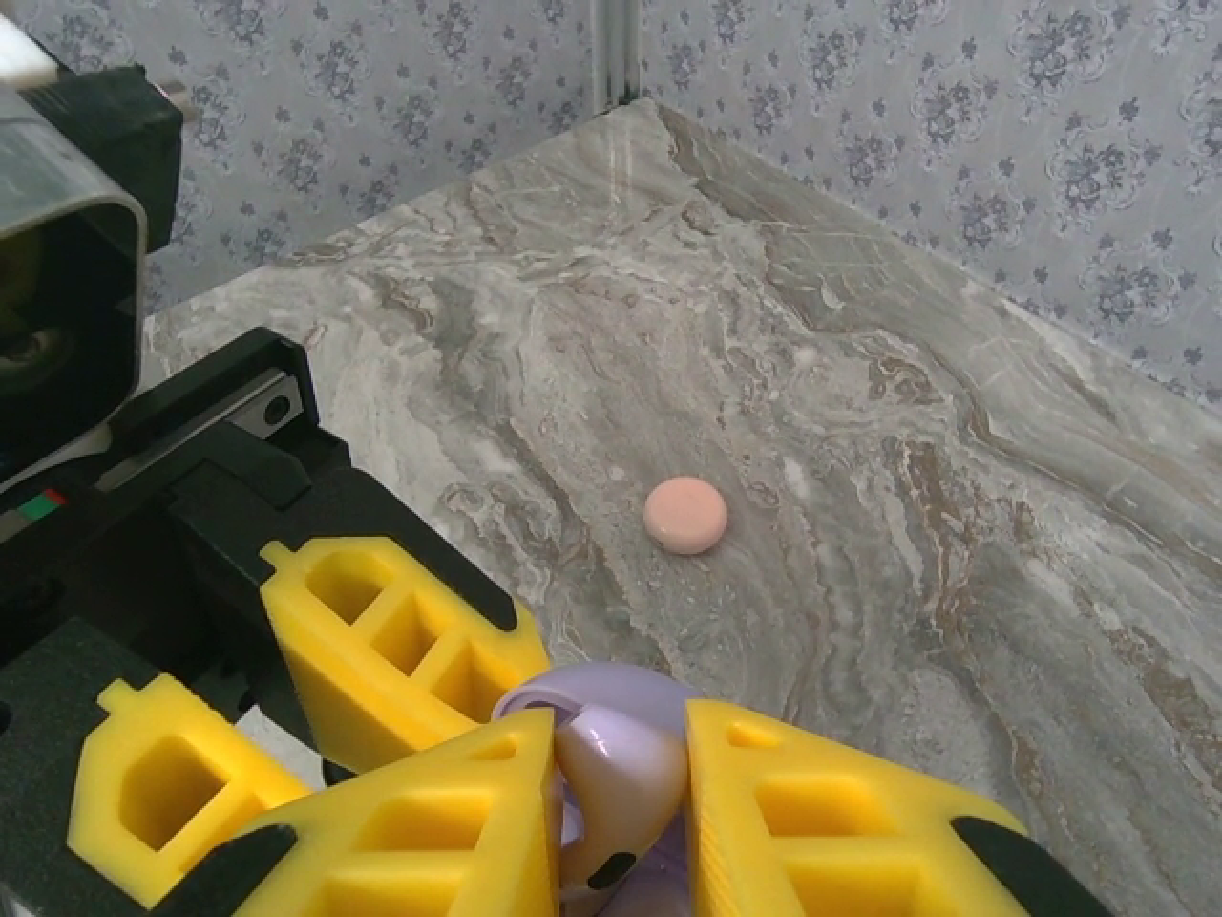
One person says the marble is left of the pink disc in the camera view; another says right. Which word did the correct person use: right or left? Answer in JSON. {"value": "right"}
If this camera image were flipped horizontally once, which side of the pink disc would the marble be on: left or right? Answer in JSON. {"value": "left"}
